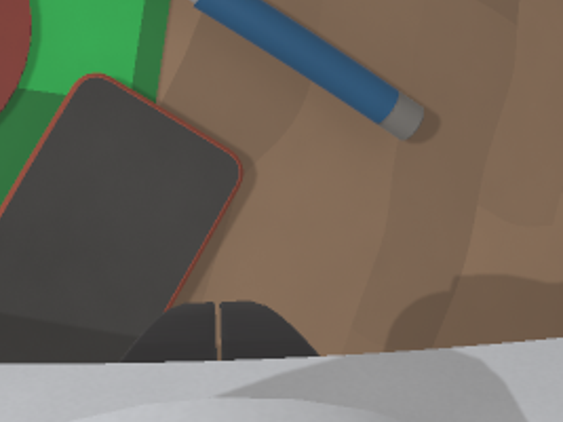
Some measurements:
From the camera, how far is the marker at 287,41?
0.268 m
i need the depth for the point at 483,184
0.313 m
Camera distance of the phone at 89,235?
0.253 m
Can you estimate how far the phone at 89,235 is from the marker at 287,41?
0.103 m
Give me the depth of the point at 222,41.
0.277 m
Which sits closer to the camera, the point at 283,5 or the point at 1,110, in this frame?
the point at 1,110
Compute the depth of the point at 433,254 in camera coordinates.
0.306 m
